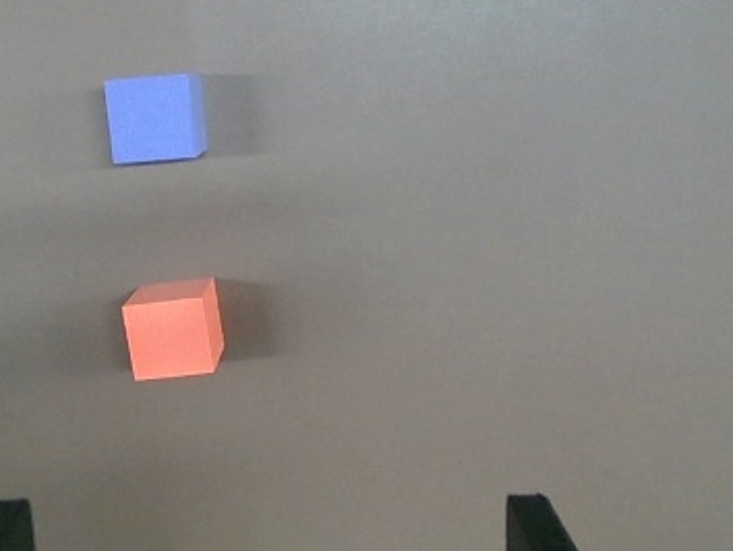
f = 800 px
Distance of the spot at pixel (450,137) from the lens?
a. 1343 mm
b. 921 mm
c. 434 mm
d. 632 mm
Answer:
d.
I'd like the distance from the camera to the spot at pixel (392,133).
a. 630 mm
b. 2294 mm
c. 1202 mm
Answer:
a.
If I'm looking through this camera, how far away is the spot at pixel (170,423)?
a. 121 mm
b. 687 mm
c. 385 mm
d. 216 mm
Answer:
b.
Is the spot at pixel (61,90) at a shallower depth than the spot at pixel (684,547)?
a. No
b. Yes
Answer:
b.
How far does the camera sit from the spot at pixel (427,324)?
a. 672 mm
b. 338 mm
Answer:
a.
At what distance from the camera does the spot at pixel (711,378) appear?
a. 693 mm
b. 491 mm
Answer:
a.
